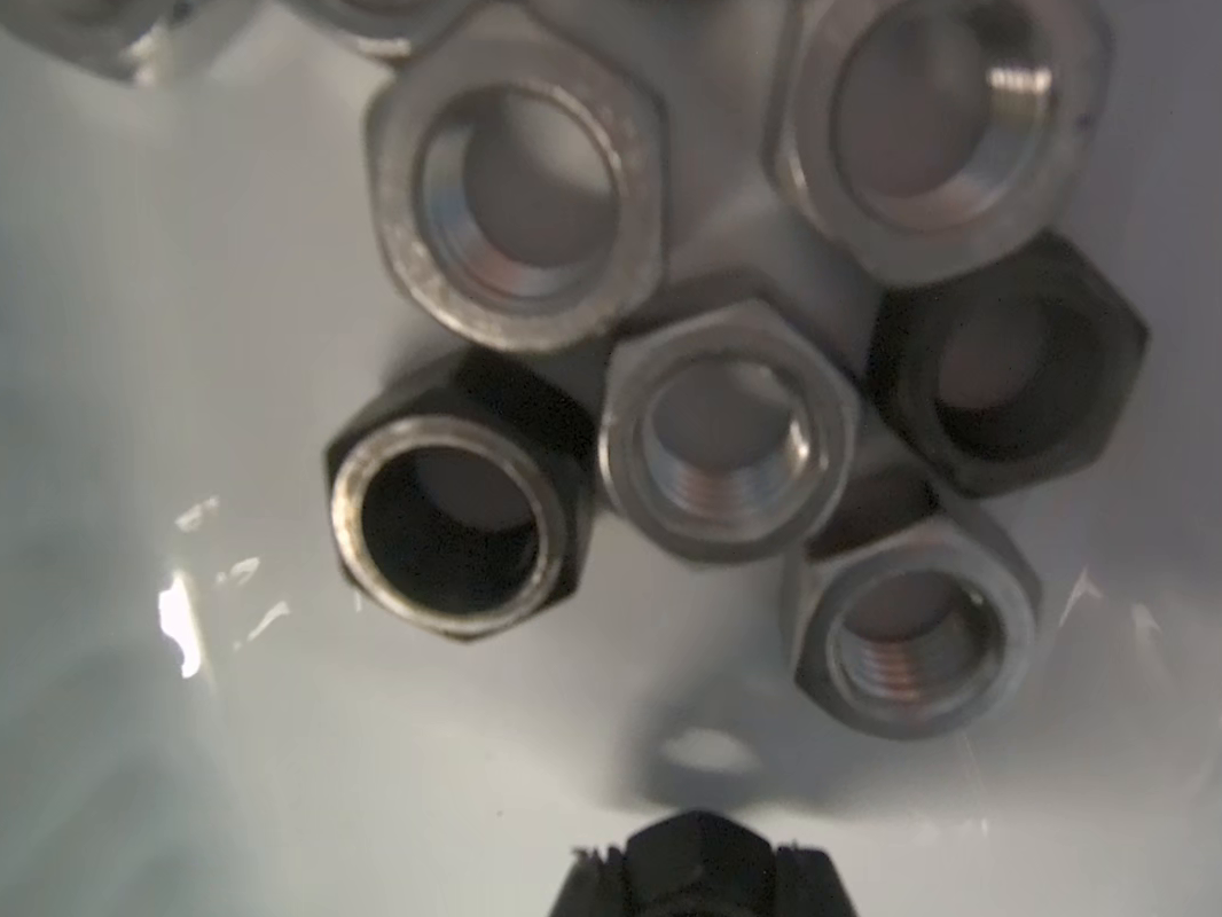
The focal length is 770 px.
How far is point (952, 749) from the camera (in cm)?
9.9
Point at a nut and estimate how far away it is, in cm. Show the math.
Pixel: (519, 142)
Endpoints: (428, 311), (609, 69)
Size in the image = √((609 − 428)² + (311 − 69)²) = 302 px
Real size ≈ 2.5 cm
Depth = focal length × real size / size in the image = 770 × 2.5 / 302 = 6.4 cm
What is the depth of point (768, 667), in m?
0.094
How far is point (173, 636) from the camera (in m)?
0.092
